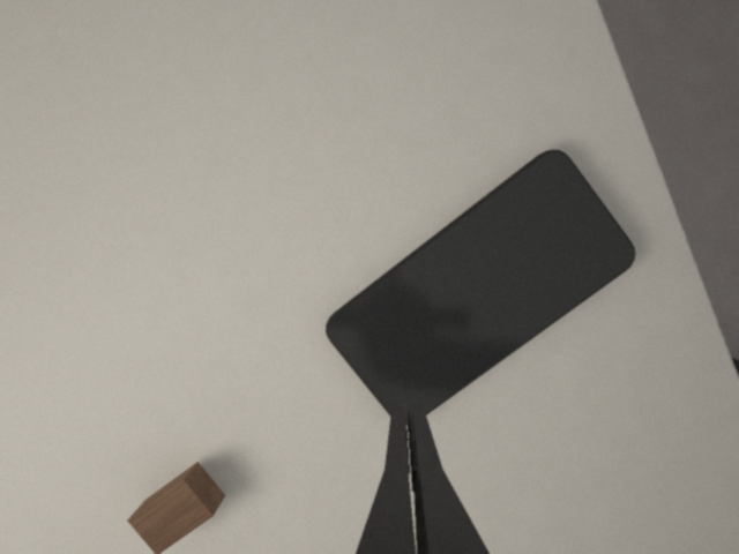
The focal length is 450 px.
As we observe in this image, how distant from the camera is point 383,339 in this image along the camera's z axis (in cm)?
25.0

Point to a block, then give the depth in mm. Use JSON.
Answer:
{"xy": [177, 508], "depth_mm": 254}

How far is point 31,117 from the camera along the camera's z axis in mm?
251

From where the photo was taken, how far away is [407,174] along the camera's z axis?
24.7 centimetres

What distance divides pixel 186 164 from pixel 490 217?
0.551 feet

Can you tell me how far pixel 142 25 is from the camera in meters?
0.243

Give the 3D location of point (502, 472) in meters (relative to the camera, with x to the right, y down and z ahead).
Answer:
(0.078, 0.114, 0.265)

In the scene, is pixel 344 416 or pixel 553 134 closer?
pixel 553 134

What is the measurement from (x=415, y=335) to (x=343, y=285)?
0.159 ft

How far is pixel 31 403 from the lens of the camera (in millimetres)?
271

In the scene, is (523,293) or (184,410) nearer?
(523,293)

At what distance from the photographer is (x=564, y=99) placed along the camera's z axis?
0.786 ft

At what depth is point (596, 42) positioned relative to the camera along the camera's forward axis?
23.5 centimetres

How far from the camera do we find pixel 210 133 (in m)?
0.249

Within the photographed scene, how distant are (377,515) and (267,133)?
8.05 inches

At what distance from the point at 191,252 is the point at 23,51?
140 mm

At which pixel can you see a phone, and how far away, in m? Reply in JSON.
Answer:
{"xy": [482, 286], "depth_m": 0.244}

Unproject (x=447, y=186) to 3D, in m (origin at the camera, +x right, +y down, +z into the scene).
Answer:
(0.042, -0.049, 0.247)
